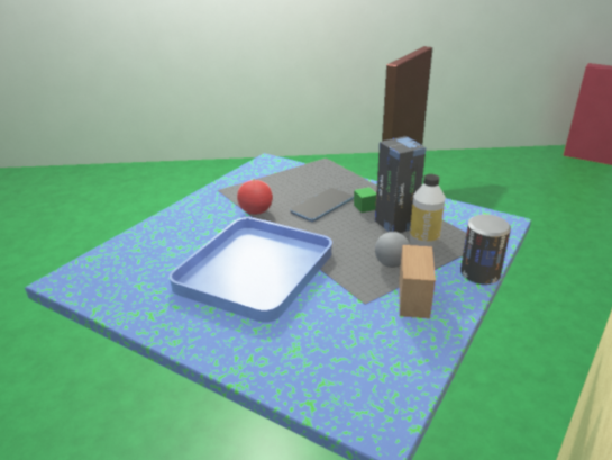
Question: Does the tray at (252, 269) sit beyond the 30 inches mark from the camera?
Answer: yes

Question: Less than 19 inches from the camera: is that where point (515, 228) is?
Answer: no

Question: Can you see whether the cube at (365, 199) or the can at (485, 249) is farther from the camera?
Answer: The cube lies farther out.

